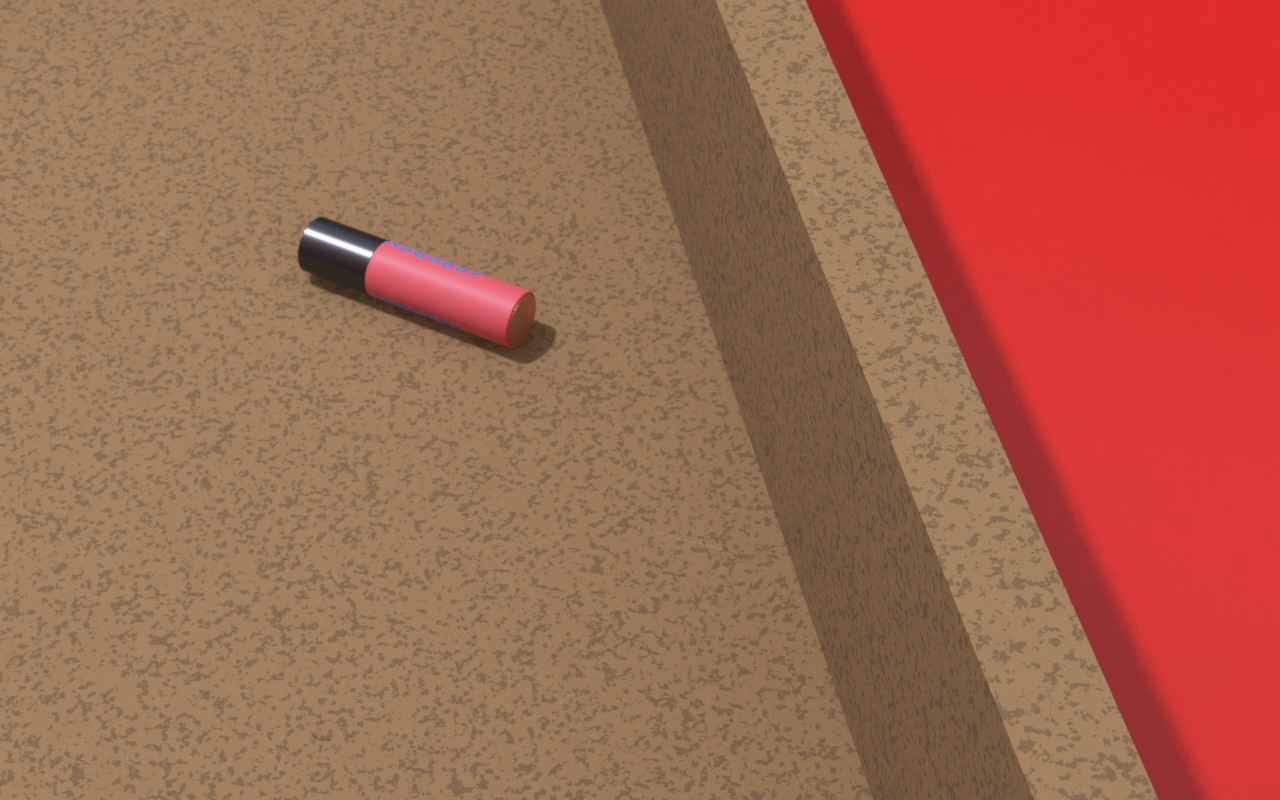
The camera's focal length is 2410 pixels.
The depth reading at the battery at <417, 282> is 42.4 centimeters.
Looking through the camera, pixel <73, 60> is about 48.4 centimeters away.
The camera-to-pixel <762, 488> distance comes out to 40.1 centimeters.
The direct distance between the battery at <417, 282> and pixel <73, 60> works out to 10.7 centimeters.
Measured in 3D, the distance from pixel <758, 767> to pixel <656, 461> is 6.4 centimeters.
